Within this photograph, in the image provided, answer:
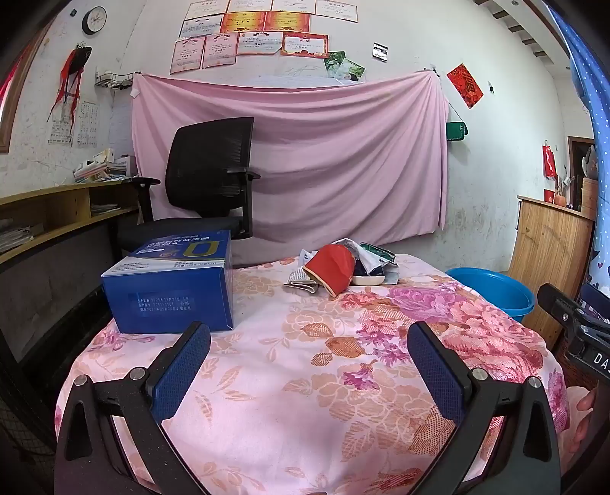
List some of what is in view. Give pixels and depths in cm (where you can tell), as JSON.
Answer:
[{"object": "pink sheet", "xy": [305, 160], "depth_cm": 115.2}, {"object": "floral-covered desk", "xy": [289, 380], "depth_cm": 15.7}, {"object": "black mesh office chair", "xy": [206, 178]}, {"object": "round clock", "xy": [94, 19]}]

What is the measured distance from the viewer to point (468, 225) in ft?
4.924

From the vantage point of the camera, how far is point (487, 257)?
1637mm

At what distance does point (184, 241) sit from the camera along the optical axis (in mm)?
305

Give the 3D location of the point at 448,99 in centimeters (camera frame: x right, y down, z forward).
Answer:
(103.1, -114.5, 117.3)

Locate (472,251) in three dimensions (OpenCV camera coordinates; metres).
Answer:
(1.375, -0.044, 1.581)

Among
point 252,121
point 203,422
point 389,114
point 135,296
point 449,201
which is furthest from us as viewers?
point 449,201

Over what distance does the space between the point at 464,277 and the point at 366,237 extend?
2.597 feet

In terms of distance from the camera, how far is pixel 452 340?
0.198m

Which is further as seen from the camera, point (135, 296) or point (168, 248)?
point (168, 248)

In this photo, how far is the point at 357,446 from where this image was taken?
105 mm

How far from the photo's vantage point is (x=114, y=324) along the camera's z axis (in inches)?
8.20

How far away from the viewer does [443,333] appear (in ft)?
0.694

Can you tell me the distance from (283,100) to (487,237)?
1890 mm

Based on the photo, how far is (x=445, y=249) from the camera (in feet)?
4.996

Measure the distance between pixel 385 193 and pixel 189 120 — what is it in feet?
3.802

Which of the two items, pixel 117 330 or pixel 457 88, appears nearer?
pixel 117 330

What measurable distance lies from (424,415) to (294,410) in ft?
0.300
